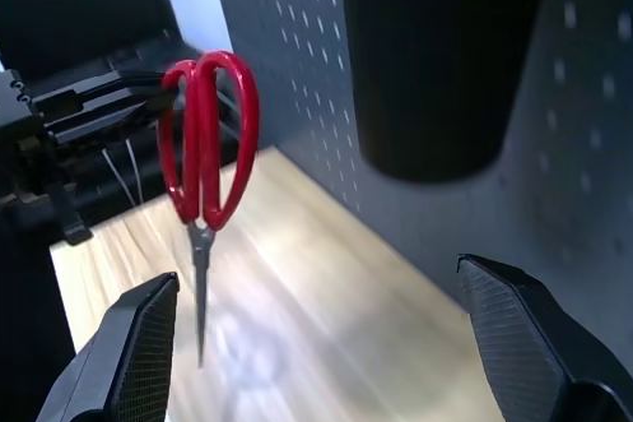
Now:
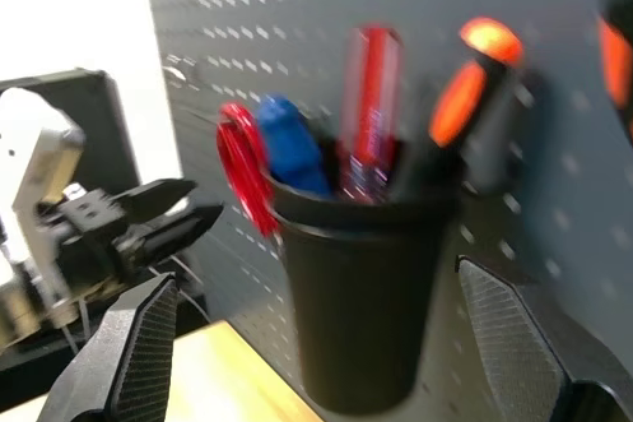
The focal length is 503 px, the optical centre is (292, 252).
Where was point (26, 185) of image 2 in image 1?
out of view
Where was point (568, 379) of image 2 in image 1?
on the gripper
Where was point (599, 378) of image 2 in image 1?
on the gripper
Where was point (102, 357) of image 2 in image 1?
on the gripper
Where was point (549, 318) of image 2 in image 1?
on the gripper
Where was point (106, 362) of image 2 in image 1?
on the gripper
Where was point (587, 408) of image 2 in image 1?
on the gripper
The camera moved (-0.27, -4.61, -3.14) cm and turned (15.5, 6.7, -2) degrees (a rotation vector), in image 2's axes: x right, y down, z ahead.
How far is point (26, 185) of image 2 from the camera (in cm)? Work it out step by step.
Same point in image 1: out of view, so can't triangulate
Depth by eye ≈ 24.3 cm
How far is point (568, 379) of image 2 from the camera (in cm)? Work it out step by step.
Same point in image 1: it moves with the camera, so can't triangulate
Depth by eye ≈ 7.9 cm
